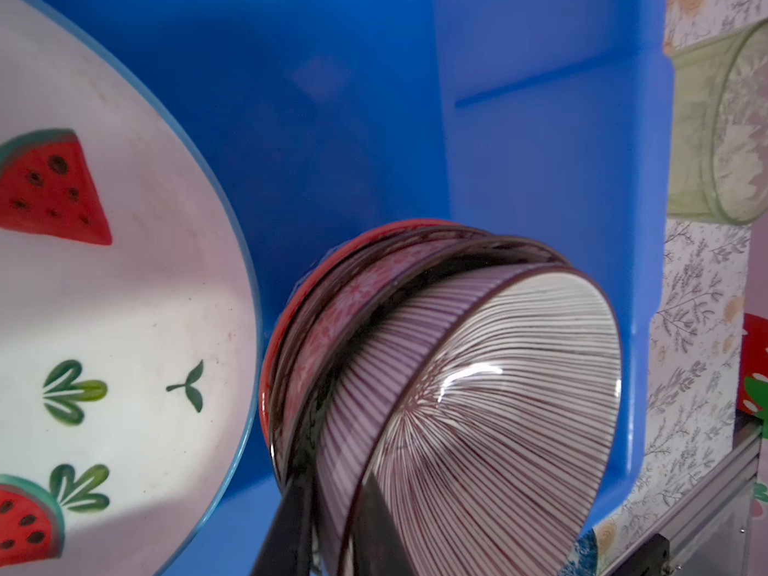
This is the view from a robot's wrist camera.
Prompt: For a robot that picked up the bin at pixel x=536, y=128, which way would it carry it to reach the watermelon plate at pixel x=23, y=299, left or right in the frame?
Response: left

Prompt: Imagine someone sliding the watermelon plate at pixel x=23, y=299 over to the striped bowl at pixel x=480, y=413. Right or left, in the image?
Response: right

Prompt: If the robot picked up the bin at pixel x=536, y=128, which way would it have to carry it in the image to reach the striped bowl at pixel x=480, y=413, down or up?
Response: down

